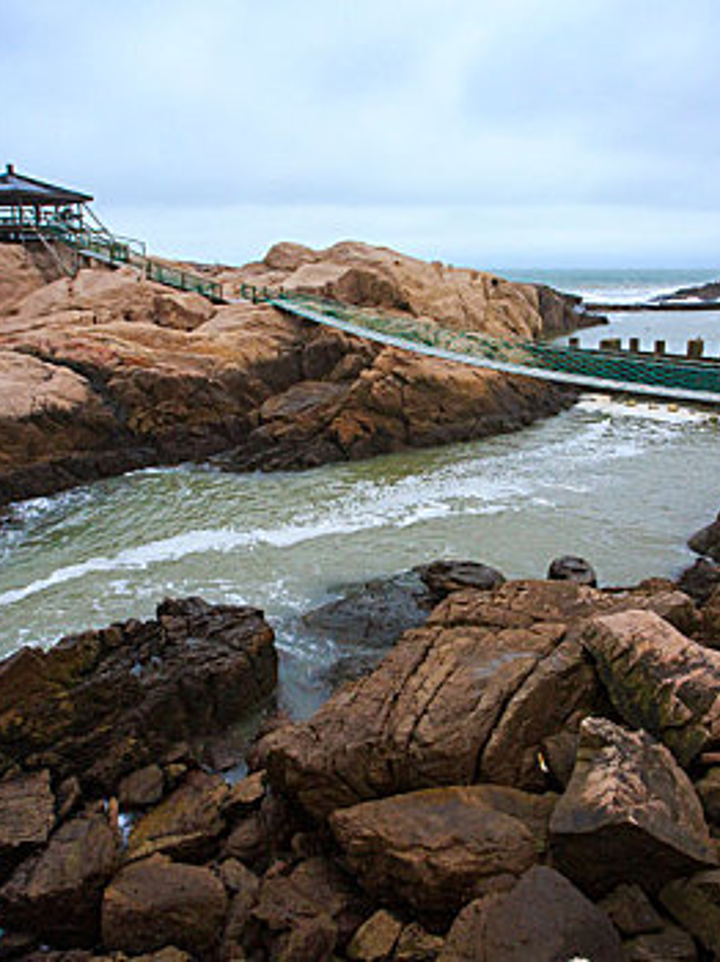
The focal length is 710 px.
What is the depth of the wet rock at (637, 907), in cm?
398.6
